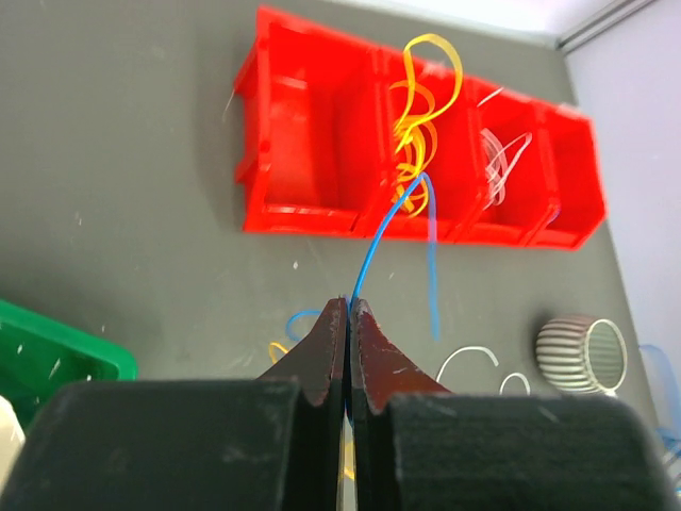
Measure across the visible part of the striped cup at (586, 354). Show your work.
Real size ≈ 11.5 cm
Opposite edges: (535, 349), (626, 358)
Size in the image = √((626 − 535)² + (358 − 349)²) = 91 px
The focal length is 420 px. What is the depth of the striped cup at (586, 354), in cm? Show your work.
Distance = focal length × real size ÷ size in the image = 420 × 11.5 ÷ 91 = 53.1 cm
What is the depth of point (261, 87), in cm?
32.8
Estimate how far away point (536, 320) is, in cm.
56.7
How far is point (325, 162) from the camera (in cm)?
43.7
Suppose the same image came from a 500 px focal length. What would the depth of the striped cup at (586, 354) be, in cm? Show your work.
Distance = focal length × real size ÷ size in the image = 500 × 11.5 ÷ 91 = 63.2 cm
